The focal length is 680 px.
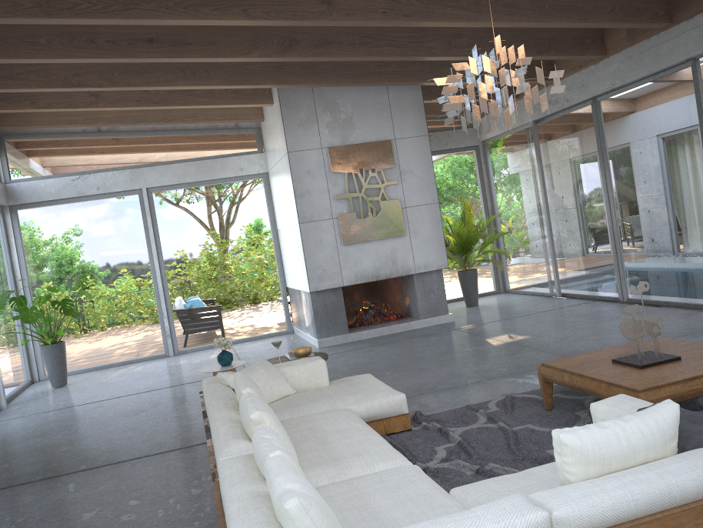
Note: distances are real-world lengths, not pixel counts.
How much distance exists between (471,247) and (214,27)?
5.43 m

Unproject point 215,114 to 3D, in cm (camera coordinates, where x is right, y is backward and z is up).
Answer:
(-209, -1049, 230)

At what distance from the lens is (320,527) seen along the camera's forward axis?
217 cm

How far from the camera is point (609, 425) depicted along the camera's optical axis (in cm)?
238

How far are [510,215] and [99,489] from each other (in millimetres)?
8534

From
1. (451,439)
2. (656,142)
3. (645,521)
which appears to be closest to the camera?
(645,521)

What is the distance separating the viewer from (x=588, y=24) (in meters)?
6.98

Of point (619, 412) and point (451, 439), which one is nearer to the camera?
point (619, 412)

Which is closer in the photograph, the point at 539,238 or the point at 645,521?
the point at 645,521

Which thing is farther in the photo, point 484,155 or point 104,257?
point 484,155

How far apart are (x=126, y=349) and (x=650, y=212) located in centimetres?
783

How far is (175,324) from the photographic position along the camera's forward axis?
35.8 feet

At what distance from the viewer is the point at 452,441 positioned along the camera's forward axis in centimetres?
446

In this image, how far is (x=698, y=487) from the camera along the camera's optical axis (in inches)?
86.9

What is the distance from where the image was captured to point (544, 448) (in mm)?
4078

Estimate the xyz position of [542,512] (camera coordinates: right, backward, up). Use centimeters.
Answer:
(59, -209, -76)

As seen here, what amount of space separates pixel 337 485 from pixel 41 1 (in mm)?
4799

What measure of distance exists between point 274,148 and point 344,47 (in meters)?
2.97

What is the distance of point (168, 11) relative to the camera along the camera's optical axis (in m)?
5.94

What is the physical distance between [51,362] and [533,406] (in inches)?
275

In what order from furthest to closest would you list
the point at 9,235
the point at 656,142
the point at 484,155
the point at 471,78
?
the point at 484,155 → the point at 9,235 → the point at 656,142 → the point at 471,78

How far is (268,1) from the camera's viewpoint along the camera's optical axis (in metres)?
6.15

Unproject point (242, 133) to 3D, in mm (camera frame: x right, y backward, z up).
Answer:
(-1779, -11159, 2133)
